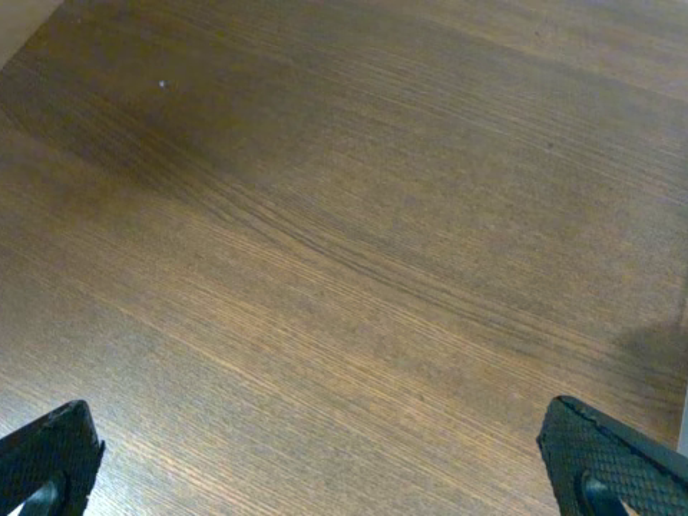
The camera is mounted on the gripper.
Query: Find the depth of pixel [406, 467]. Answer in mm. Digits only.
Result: 312
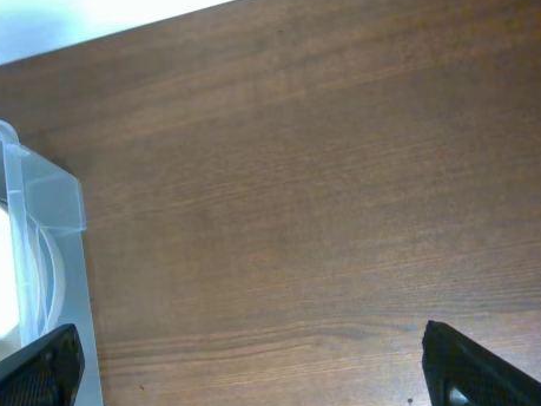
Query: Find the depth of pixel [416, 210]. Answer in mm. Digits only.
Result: 417
